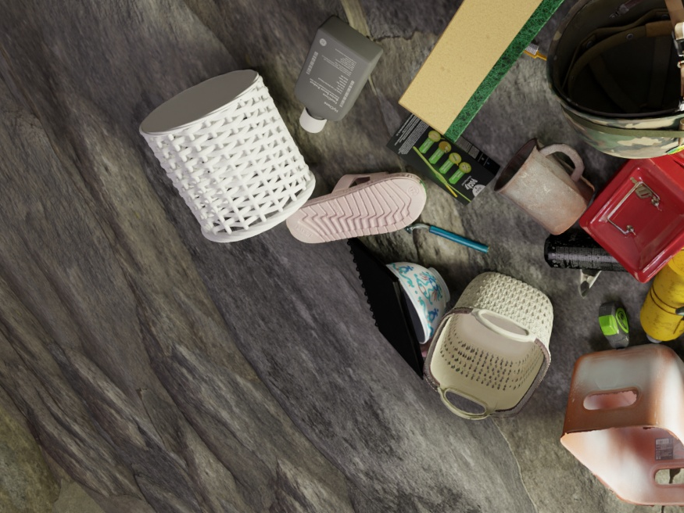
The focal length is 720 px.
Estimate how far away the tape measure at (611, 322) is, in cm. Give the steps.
Opposite edges: (610, 301), (617, 348)
True size ~ 7.3 cm
Size in pixels = sqrt((617 - 610)**2 + (348 - 301)**2) = 48 px
Distance from the camera = focal length * true size / size in pixels = 720 * 7.3 / 48 = 109.5 cm
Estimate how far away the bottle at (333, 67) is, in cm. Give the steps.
Opposite edges: (356, 30), (302, 127)
True size ~ 15.6 cm
Size in pixels = sqrt((356 - 302)**2 + (127 - 30)**2) = 111 px
Distance from the camera = focal length * true size / size in pixels = 720 * 15.6 / 111 = 101.2 cm
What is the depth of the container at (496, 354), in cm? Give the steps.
Opposite edges: (487, 272), (487, 418)
True size ~ 23.9 cm
Size in pixels = 418 - 272 = 146 px
Distance from the camera = focal length * true size / size in pixels = 720 * 23.9 / 146 = 117.9 cm
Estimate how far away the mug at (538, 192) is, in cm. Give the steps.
Opposite edges: (513, 155), (585, 210)
True size ~ 12.0 cm
Size in pixels = sqrt((585 - 513)**2 + (210 - 155)**2) = 91 px
Distance from the camera = focal length * true size / size in pixels = 720 * 12.0 / 91 = 94.9 cm
